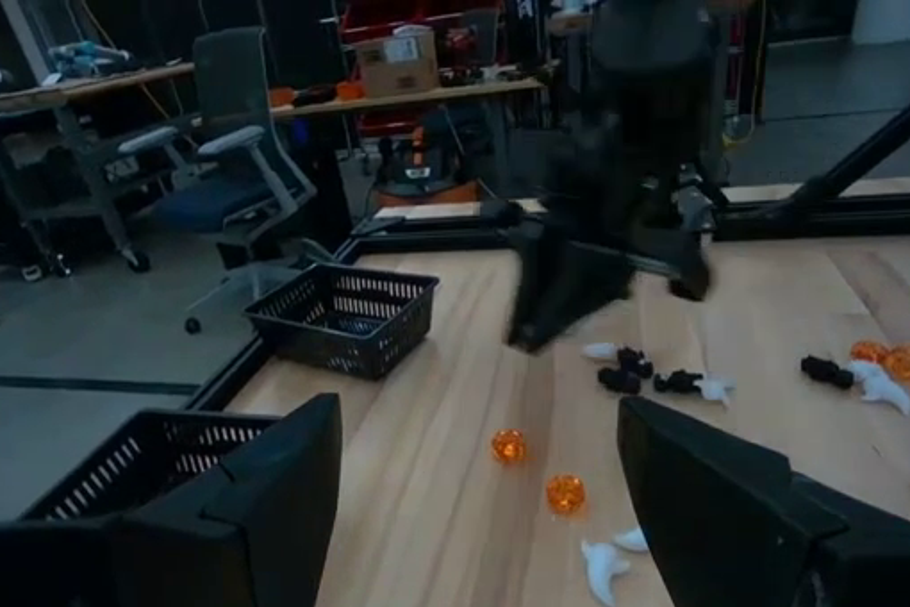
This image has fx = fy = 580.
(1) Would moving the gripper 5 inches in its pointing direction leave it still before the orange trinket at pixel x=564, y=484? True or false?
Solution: true
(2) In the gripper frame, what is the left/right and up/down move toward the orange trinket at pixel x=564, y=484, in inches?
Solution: right by 2.2 inches, down by 6.1 inches
